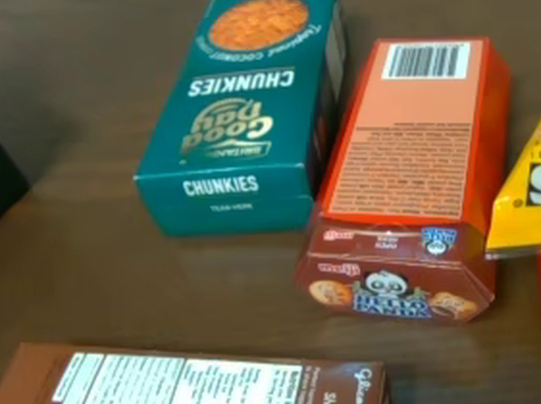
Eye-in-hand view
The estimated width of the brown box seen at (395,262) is 7.0 cm.
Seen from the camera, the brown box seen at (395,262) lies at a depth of 23.2 cm.
